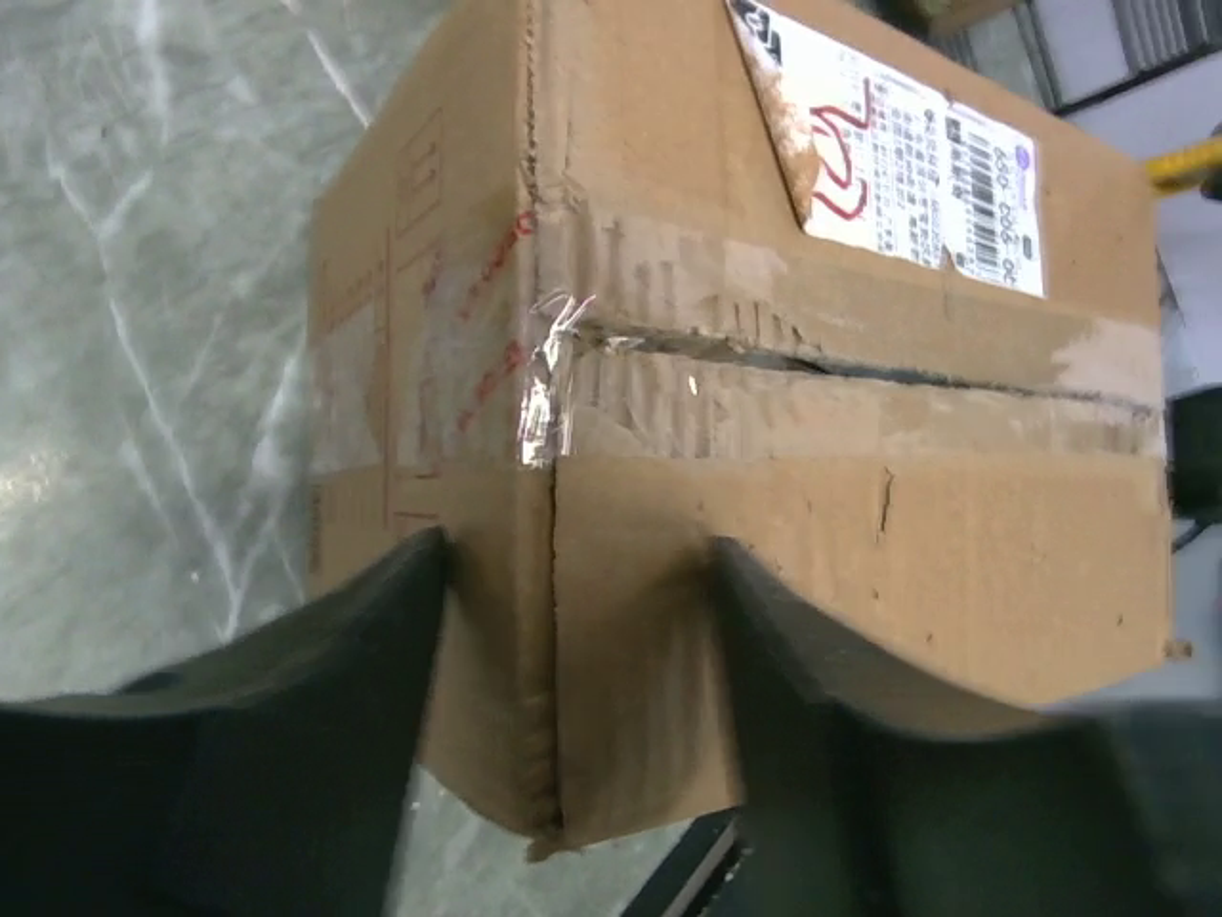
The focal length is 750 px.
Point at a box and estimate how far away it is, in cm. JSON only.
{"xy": [802, 383], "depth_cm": 16.4}
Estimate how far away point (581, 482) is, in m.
0.132
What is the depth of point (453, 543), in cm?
14.9
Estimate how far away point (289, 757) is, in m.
0.076
